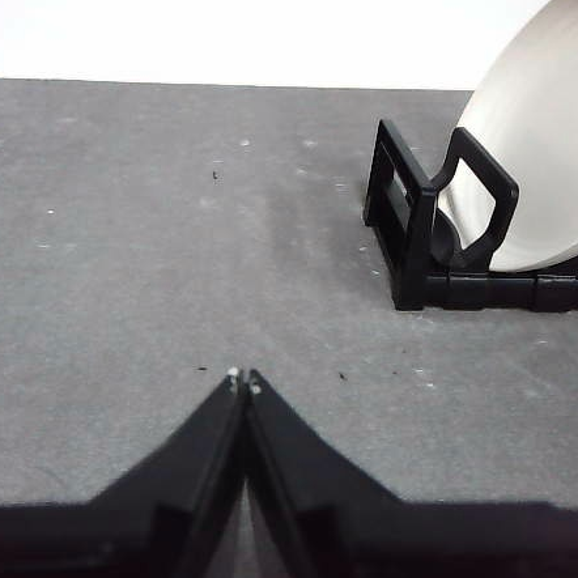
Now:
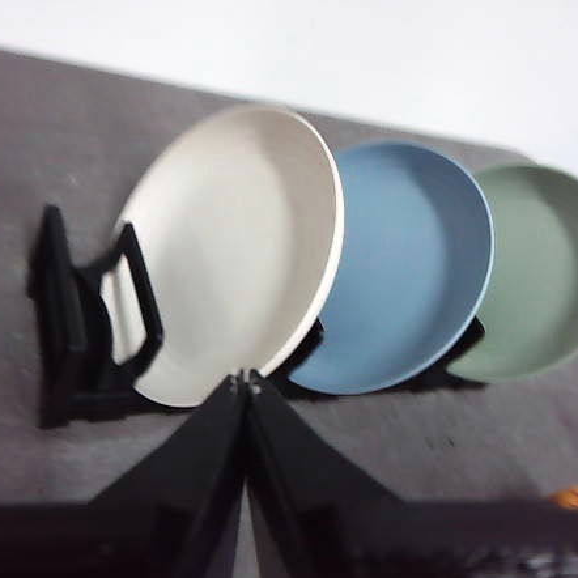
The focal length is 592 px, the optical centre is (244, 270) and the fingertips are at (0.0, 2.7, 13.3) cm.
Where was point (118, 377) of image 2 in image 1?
[469, 261]
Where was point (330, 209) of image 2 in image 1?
out of view
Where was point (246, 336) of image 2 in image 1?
out of view
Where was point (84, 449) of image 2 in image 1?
[444, 327]
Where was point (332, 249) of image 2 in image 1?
out of view
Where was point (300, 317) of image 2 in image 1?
out of view
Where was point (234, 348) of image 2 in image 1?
out of view
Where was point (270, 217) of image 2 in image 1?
out of view
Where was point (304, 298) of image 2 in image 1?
out of view
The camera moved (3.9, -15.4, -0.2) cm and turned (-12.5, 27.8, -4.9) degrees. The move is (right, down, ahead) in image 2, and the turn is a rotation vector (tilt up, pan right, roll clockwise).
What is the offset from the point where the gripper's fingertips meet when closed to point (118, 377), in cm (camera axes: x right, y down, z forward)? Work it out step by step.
Match in image 1: (469, 261)
Lens distortion: small
Without the rotation = (469, 261) rotated by (12.5, -27.8, 4.9) degrees = (178, 138)
Shift in y = 138 - 377 = -239 px
Pixels from centre = 138 - 270 = -132 px
Depth = (focal length · move down - pixels from centre · move ahead) / shift = (592 · (-15.4) - (-132) · (-0.2)) / (-239) = (-9116.8 - 26.4) / (-239) = -9143.2 / (-239) = 38.3 cm
Right of the camera = (x - centre x) · depth / focal length = (118 - 244) · 38.3 / 592 = -8.2 cm
Down from the camera = (y - centre y) · depth / focal length = (377 - 270) · 38.3 / 592 = 6.9 cm
Offset = (right, down, depth) - fingertips = (-8.2, 6.9, 38.3) - (0.0, 2.7, 13.3) = (-8.2, 4.2, 25.0) cm
Between the fingers? no
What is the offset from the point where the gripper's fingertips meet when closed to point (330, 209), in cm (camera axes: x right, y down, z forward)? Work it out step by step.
Match in image 1: out of view, so can't triangulate
Depth by eye ≈ 34.4 cm
Right of the camera = (x - centre x) · depth / focal length = (330 - 244) · 34.4 / 592 = 5.0 cm
Down from the camera = (y - centre y) · depth / focal length = (209 - 270) · 34.4 / 592 = -3.5 cm
Offset = (right, down, depth) - fingertips = (5.0, -3.5, 34.4) - (0.0, 2.7, 13.3) = (5.0, -6.2, 21.1) cm
Between the fingers? no
